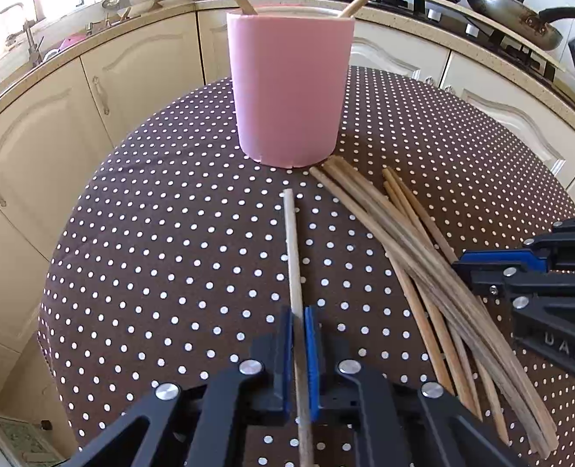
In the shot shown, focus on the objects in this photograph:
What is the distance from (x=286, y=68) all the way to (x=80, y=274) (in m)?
0.178

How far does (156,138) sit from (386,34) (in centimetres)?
55.0

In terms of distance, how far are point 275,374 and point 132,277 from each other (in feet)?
0.353

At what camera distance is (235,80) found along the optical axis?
0.152 m

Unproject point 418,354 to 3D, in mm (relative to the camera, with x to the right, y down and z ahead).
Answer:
(67, 62, 115)

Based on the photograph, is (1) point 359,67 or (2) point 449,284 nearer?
(2) point 449,284

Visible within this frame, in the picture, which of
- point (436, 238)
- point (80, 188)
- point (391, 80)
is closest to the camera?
point (436, 238)

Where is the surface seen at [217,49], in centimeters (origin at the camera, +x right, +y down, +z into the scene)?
(-25.0, -65.0, 75.3)

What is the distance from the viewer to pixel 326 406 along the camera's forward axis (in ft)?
0.208

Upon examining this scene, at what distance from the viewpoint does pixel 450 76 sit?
0.431m

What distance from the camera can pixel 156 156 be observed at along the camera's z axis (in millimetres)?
201

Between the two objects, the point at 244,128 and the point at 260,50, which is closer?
the point at 260,50

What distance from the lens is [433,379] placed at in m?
0.106

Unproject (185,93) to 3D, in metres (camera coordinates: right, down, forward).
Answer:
(-0.385, -0.529, 0.850)

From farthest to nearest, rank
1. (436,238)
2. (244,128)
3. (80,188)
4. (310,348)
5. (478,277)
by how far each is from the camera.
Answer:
(80,188) > (244,128) > (436,238) > (478,277) > (310,348)

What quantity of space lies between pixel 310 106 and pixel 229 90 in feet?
0.549

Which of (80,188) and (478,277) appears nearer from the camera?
(478,277)

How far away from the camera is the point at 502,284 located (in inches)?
3.74

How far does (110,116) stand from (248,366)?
2.930 ft

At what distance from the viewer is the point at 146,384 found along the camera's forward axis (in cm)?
10.3

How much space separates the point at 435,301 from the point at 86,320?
0.201 meters

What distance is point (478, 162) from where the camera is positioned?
215 mm

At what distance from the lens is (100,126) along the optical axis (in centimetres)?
63.4
